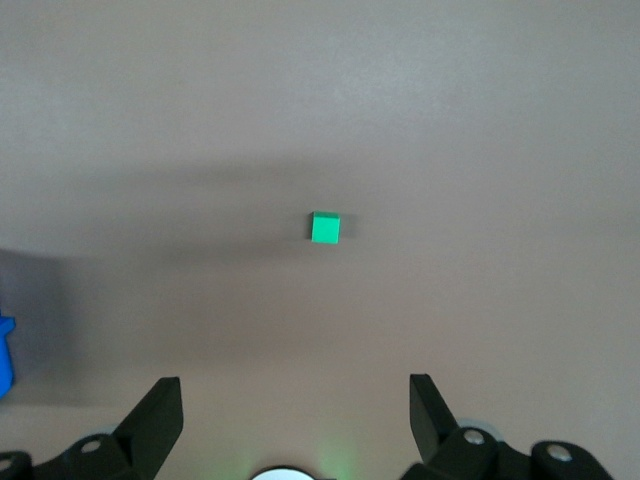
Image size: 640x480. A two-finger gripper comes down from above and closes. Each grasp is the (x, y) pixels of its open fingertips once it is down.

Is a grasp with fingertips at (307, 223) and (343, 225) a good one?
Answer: Yes

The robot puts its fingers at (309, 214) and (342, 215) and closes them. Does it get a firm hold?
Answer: Yes

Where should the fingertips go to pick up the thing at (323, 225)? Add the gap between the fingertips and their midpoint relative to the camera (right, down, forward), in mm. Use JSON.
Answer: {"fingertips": [[306, 224], [345, 226]], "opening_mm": 55, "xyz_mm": [5, -23, 541]}

